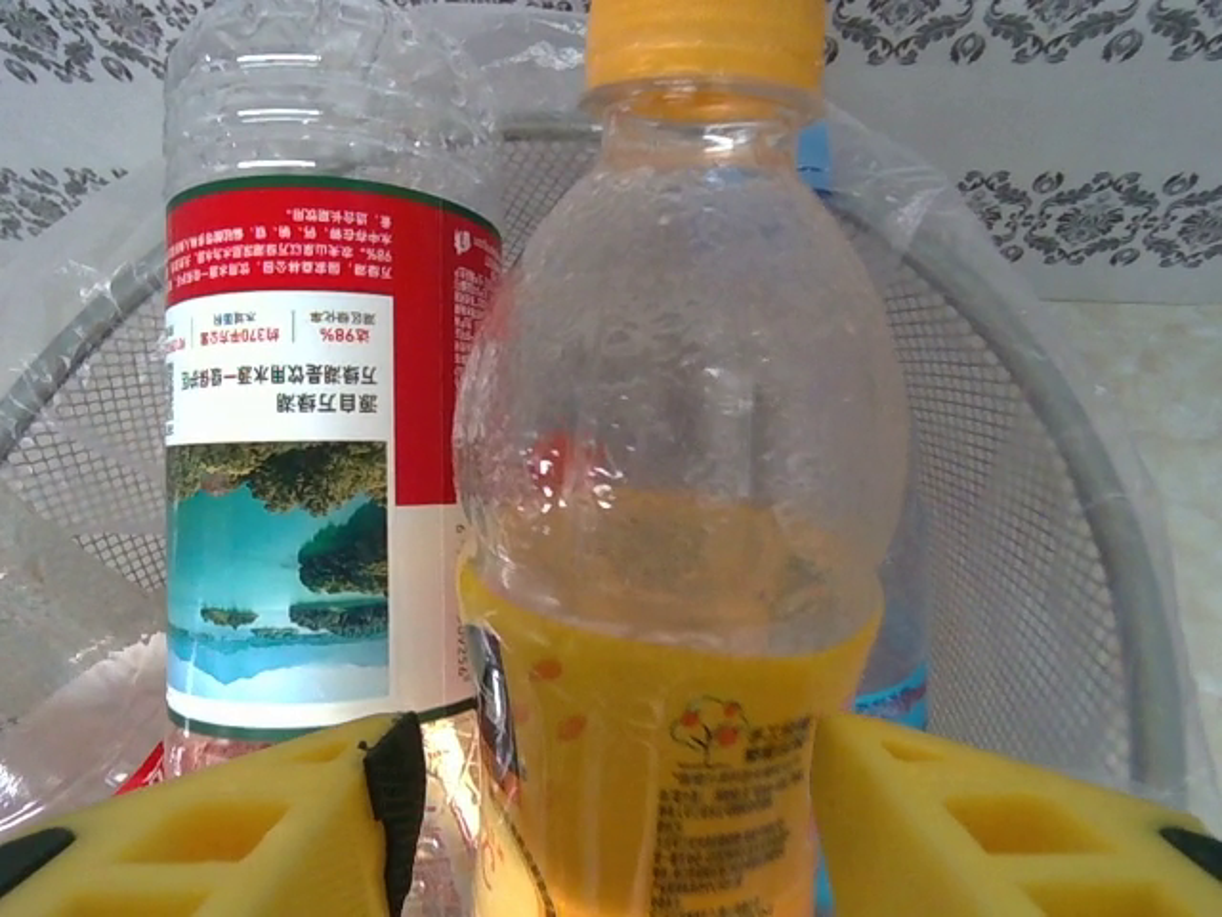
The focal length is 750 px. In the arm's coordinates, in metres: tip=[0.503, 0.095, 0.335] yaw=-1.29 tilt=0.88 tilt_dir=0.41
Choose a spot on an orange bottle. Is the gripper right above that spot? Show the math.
Orange bottle: at (669, 574)
Spot straight below the gripper: (617, 750)
Error right in the image ≈ 0.007 m
Error up in the image ≈ 0.022 m
Image right, in the arm's axes = (cos(yaw), sin(yaw)) = (cos(-1.29), sin(-1.29)) = (0.277, -0.961)
Image up, in the arm's axes = (-sin(yaw), cos(yaw)) = (0.961, 0.277)
Move = error right × image right + error up × image up = 0.007 × (0.277, -0.961) + 0.022 × (0.961, 0.277) = (0.023, -0.001) m
Target = tip + move = (0.503, 0.095) + (0.023, -0.001) = (0.526, 0.094) m
Length of the move = √(0.023² + (-0.001)²) = 0.023 m
Lined up (within 0.02 m)? 0.023 ≥ 0.02, so no
